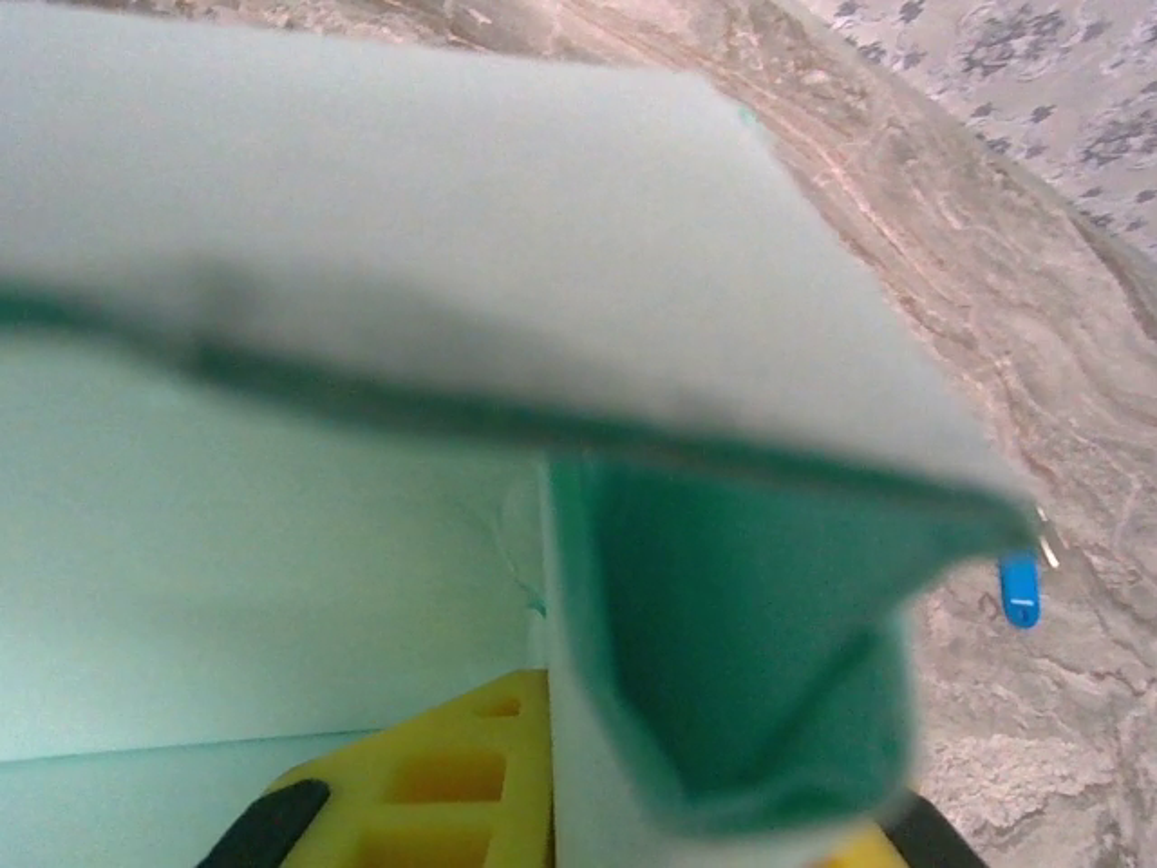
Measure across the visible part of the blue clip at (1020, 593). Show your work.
True size ≈ 3.4 cm
Edge pixels: (1017, 555), (1024, 628)
Size in pixels = √((1024 - 1017)² + (628 - 555)²) = 73 px
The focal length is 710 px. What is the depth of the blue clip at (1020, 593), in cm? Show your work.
Depth = focal length × true size / size in pixels = 710 × 3.4 / 73 = 33.1 cm
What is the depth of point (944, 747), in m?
0.285
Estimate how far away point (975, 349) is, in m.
0.359
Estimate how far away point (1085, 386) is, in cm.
40.3
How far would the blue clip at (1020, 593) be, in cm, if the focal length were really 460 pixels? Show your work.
Depth = focal length × true size / size in pixels = 460 × 3.4 / 73 = 21.4 cm
